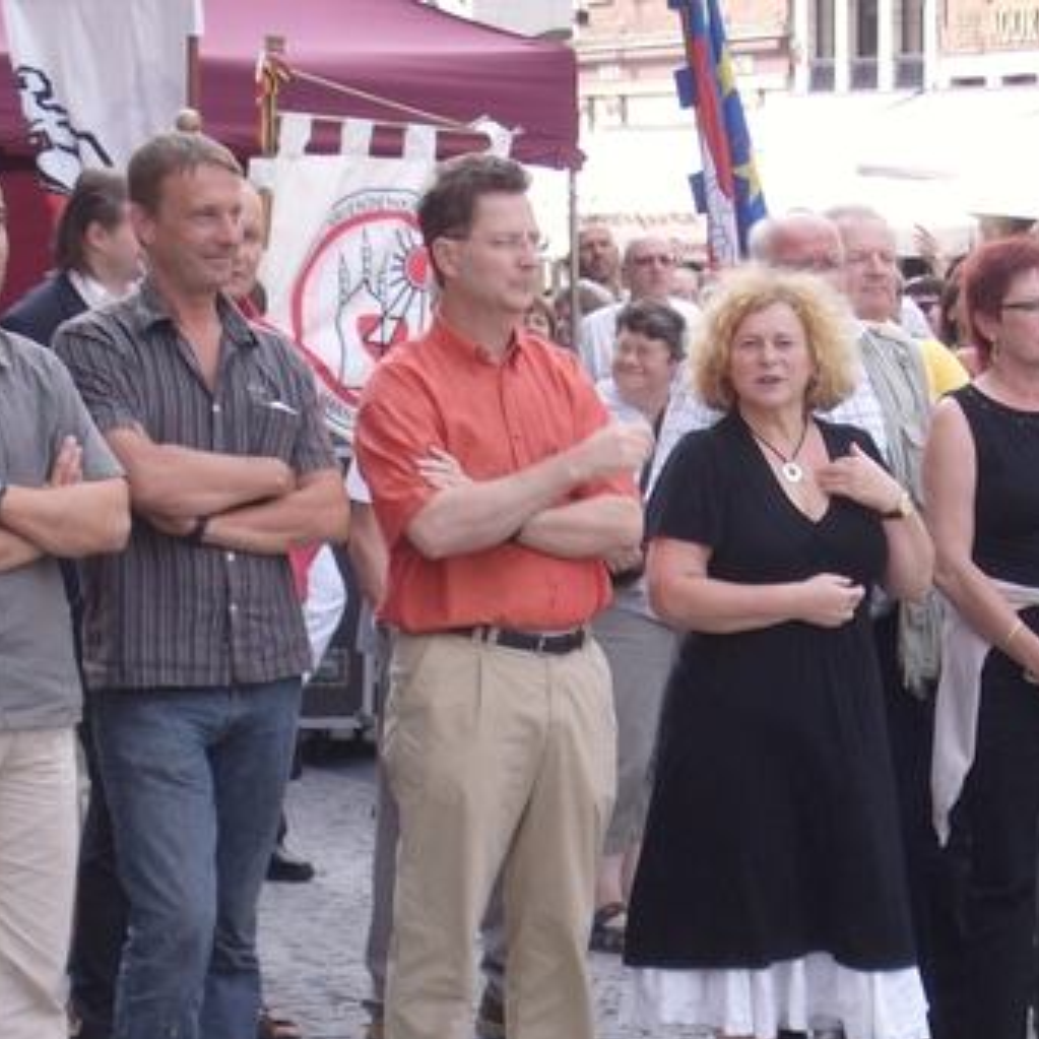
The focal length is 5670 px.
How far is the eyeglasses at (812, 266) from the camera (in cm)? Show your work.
Endpoints: (772, 259), (844, 275)
Real size: about 14.8 cm
Size in pixels = sqrt((844 - 772)^2 + (275 - 259)^2) = 74 px
Distance = focal length * real size / size in pixels = 5670 * 14.8 / 74 = 1134.0 cm
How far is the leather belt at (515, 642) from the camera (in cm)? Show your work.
Endpoints: (439, 630), (590, 635)
Real size: about 25.7 cm
Size in pixels = sqrt((590 - 439)^2 + (635 - 630)^2) = 151 px
Distance = focal length * real size / size in pixels = 5670 * 25.7 / 151 = 965.0 cm
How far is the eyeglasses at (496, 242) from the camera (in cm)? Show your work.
Endpoints: (447, 239), (547, 239)
Real size: about 17.0 cm
Size in pixels = 547 - 447 = 100 px
Distance = focal length * real size / size in pixels = 5670 * 17.0 / 100 = 963.9 cm
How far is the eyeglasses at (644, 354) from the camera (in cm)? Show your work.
Endpoints: (613, 360), (675, 356)
Real size: about 15.9 cm
Size in pixels = sqrt((675 - 613)^2 + (360 - 356)^2) = 62 px
Distance = focal length * real size / size in pixels = 5670 * 15.9 / 62 = 1454.1 cm
